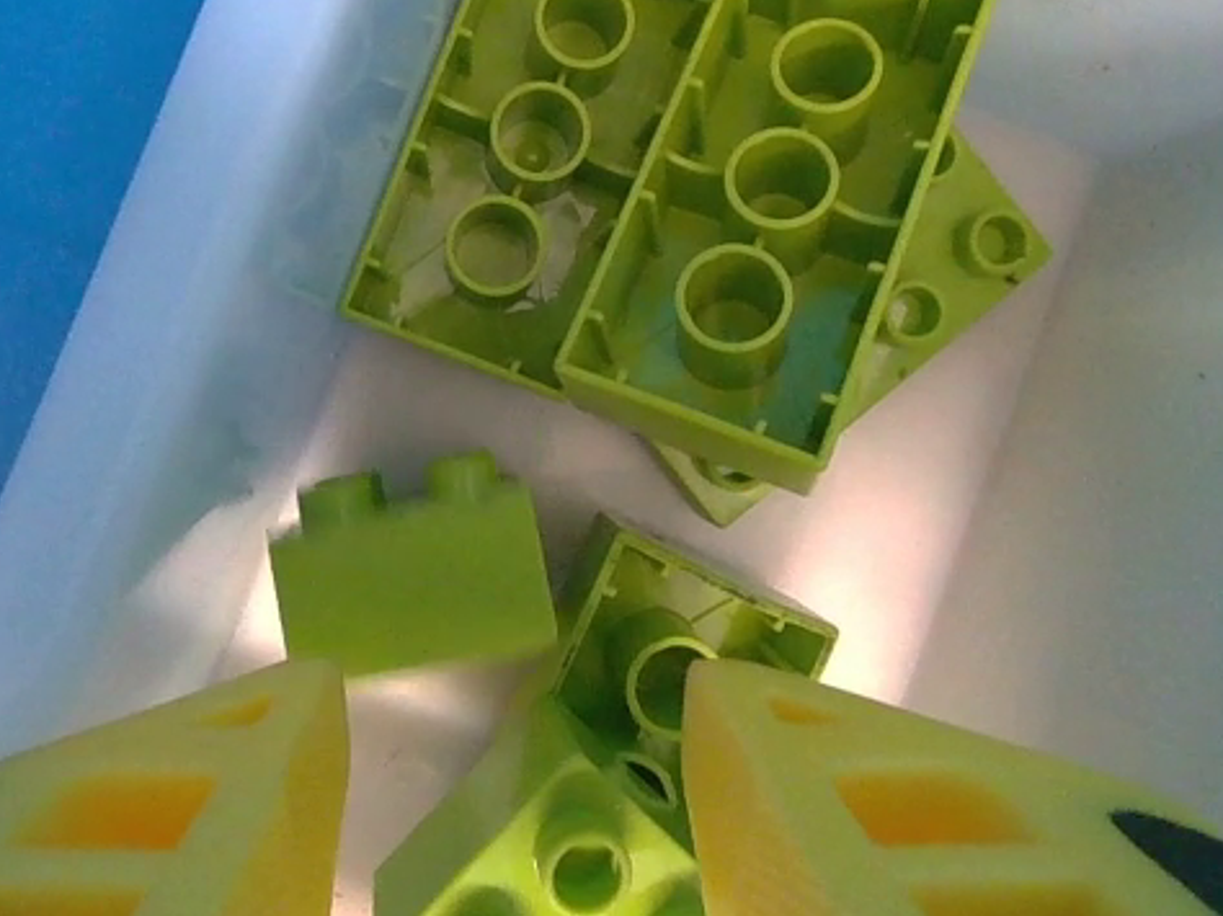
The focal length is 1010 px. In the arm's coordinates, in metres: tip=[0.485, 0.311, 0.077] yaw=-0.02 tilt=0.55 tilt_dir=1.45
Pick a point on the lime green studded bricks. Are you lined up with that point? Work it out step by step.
Lime green studded bricks: at (664, 194)
Spot straight below the gripper: (499, 638)
Offset right in the picture: about 0.022 m
Offset up in the picture: about 0.055 m
Picture right, in the arm's axes = (cos(yaw), sin(yaw)) = (cos(-0.02), sin(-0.02)) = (1.000, -0.020)
Picture up, in the arm's axes = (-sin(yaw), cos(yaw)) = (0.020, 1.000)
Move = offset right * picture right + offset up * picture up = 0.022 * (1.000, -0.020) + 0.055 * (0.020, 1.000) = (0.023, 0.055) m
New position = tip + move = (0.485, 0.311) + (0.023, 0.055) = (0.508, 0.366) m
Distance to move = sqrt(0.023^2 + 0.055^2) = 0.060 m
Lined up (within 0.02 m)? 0.060 >= 0.02, so no
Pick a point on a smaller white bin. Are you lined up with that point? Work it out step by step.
Smaller white bin: at (1115, 14)
Spot straight below the gripper: (499, 638)
Offset right in the picture: about 0.080 m
Offset up in the picture: about 0.078 m
Picture right, in the arm's axes = (cos(yaw), sin(yaw)) = (cos(-0.02), sin(-0.02)) = (1.000, -0.020)
Picture up, in the arm's axes = (-sin(yaw), cos(yaw)) = (0.020, 1.000)
Move = offset right * picture right + offset up * picture up = 0.080 * (1.000, -0.020) + 0.078 * (0.020, 1.000) = (0.082, 0.076) m
New position = tip + move = (0.485, 0.311) + (0.082, 0.076) = (0.567, 0.387) m
Distance to move = sqrt(0.082^2 + 0.076^2) = 0.112 m
Lined up (within 0.02 m)? 0.112 >= 0.02, so no
